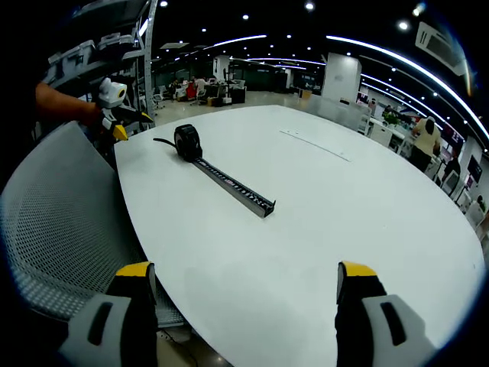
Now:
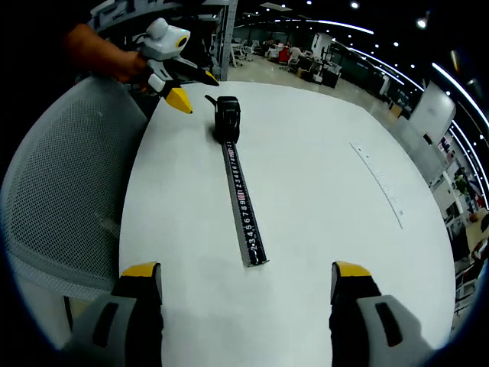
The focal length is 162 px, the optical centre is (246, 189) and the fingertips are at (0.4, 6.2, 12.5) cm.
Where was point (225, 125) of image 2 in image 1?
[191, 145]
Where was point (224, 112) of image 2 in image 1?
[187, 135]
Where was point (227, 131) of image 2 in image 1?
[192, 150]
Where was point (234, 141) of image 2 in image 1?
[201, 157]
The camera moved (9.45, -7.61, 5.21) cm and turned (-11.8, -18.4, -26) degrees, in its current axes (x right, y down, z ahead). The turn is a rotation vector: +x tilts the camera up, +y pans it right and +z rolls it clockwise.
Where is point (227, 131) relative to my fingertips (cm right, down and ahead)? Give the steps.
Match in image 1: (192, 150)
Lens distortion: small
With the camera's turn undone = (192, 150) rotated by (11.8, 18.4, 26) degrees = (273, 106)
Disparity in x = 273 - 227 = 46 px
Pixels from centre = 273 - 246 = 27 px
Depth = (focal length * move right - pixels from centre * move ahead) / disparity = (162 * 9.45 - 27 * 5.21) / 46 = (1530.9 - 140.67) / 46 = 1390.23 / 46 = 30.2 cm
Right of the camera ≈ -3.8 cm
Down from the camera ≈ -11.4 cm
From the fingertips = (right, down, depth) - fingertips = (-3.8, -11.4, 30.2) - (0.4, 6.2, 12.5) = (-4.2, -17.6, 17.7) cm
Between the fingers? no
